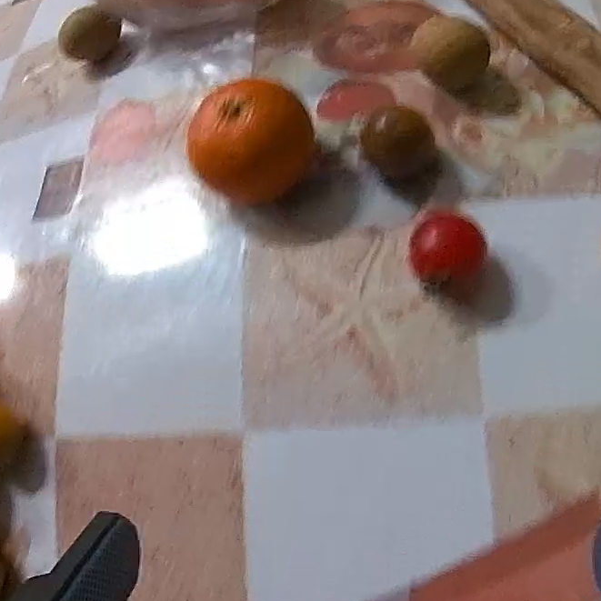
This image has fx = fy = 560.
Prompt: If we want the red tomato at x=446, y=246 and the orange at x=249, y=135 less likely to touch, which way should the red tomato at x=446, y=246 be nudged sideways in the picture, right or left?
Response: right

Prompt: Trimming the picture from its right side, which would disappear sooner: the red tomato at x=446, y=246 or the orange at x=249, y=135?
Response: the red tomato

